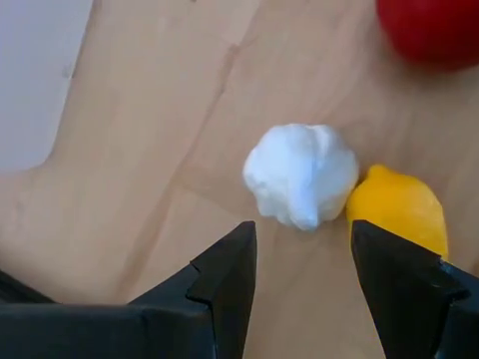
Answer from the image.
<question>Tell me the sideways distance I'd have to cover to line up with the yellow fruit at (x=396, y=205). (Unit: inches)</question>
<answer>1.9 inches to the right or so.</answer>
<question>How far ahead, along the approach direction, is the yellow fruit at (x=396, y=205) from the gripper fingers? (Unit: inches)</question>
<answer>I'd say 1.6 inches.</answer>
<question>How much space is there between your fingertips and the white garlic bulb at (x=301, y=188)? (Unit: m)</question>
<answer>About 0.041 meters from the white garlic bulb at (x=301, y=188).</answer>
